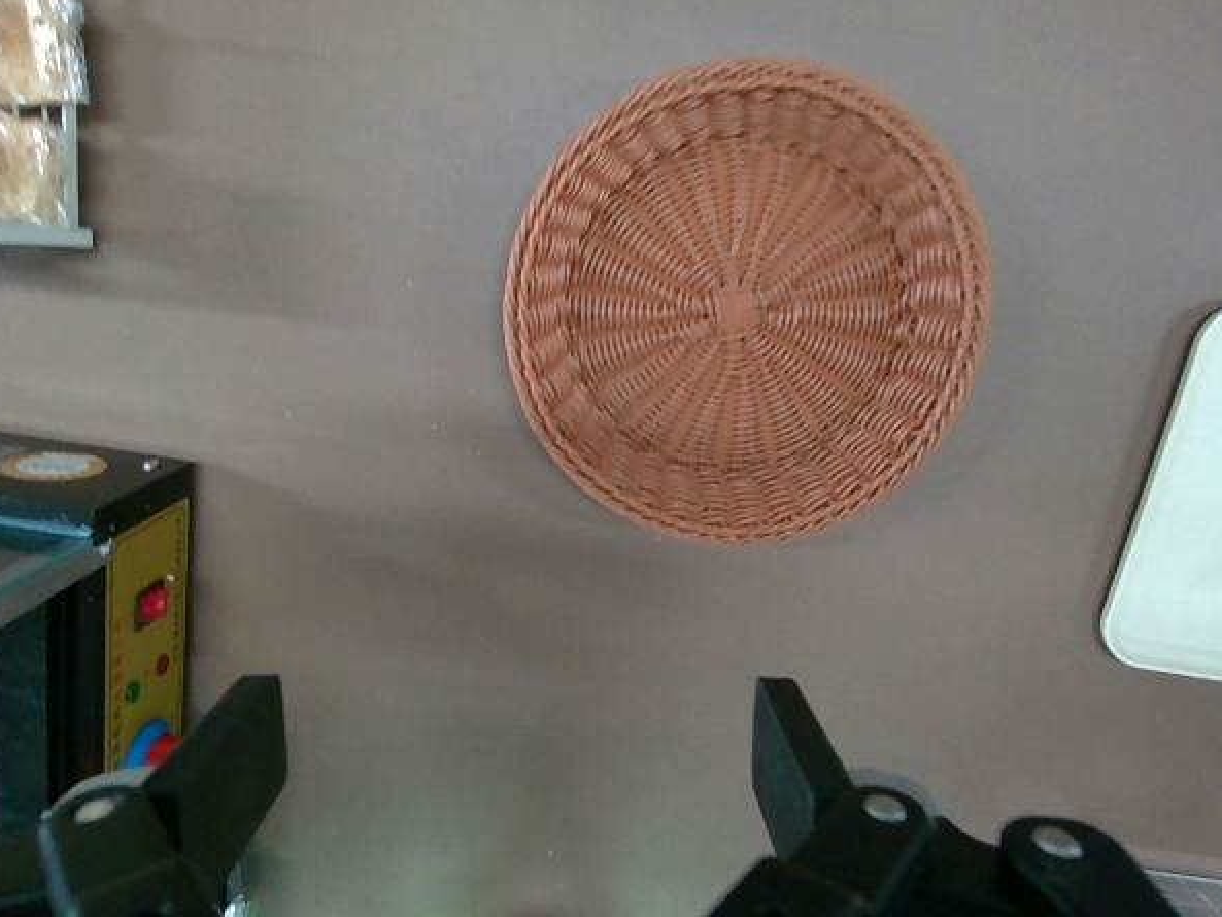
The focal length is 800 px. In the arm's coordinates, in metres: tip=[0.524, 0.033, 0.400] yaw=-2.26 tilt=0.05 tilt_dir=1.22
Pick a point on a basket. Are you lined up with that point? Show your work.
Basket: at (747, 299)
Where the gripper would land: (591, 407)
Offset right in the image ≈ 0.101 m
Offset up in the image ≈ 0.071 m
Image right, in the arm's axes = (cos(yaw), sin(yaw)) = (cos(-2.26), sin(-2.26)) = (-0.636, -0.772)
Image up, in the arm's axes = (-sin(yaw), cos(yaw)) = (0.772, -0.636)
Move = offset right · image right + offset up · image up = 0.101 · (-0.636, -0.772) + 0.071 · (0.772, -0.636) = (-0.009, -0.123) m
New position = tip + move = (0.524, 0.033) + (-0.009, -0.123) = (0.515, -0.090) m
Distance to move = √((-0.009)² + (-0.123)²) = 0.123 m
Lined up (within 0.02 m)? 0.123 ≥ 0.02, so no
